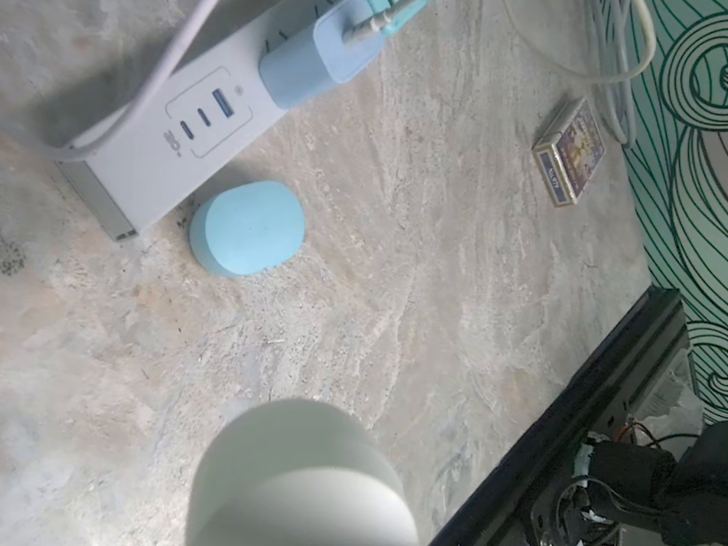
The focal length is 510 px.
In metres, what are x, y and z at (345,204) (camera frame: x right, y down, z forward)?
(-0.014, -0.040, 0.325)

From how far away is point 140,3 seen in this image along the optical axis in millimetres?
241

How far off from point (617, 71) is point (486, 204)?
0.25 meters

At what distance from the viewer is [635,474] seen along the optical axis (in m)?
0.45

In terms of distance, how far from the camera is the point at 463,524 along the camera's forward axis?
382 millimetres

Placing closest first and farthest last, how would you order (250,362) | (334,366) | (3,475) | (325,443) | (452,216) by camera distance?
(325,443) → (3,475) → (250,362) → (334,366) → (452,216)

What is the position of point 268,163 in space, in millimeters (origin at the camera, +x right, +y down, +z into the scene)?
(-56, -58, 287)

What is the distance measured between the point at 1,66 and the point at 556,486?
0.47m

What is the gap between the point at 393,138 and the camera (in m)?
0.36

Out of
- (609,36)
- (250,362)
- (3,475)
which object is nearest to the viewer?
(3,475)

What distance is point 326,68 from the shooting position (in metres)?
0.22

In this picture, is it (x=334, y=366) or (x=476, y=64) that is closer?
(x=334, y=366)

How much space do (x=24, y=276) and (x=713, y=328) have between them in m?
0.75

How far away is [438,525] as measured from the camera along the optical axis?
1.187 feet

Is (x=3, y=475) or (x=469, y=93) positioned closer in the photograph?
(x=3, y=475)

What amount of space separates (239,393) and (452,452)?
0.18 metres

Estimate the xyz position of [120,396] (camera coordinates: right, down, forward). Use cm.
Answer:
(-11.1, 5.3, 22.1)

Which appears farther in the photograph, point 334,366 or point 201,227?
point 334,366

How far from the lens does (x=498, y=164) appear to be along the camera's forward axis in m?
0.44

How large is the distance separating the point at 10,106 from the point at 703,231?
0.71m

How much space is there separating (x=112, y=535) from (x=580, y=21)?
591 millimetres

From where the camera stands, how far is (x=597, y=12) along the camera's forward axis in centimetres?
58.5

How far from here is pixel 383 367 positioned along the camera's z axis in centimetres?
33.8
